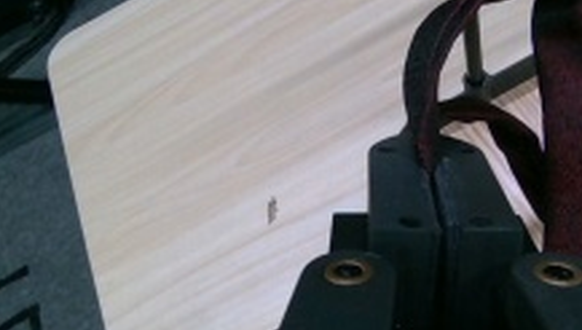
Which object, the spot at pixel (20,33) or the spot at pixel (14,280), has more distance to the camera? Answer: The spot at pixel (20,33).
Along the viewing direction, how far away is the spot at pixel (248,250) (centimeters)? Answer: 32.6 centimeters.
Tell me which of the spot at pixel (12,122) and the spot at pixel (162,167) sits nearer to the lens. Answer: The spot at pixel (162,167).
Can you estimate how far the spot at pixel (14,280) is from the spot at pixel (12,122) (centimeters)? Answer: 38.1 centimeters.
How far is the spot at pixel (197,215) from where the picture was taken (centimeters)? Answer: 34.9 centimeters.
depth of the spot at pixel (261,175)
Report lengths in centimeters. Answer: 34.5 centimeters.
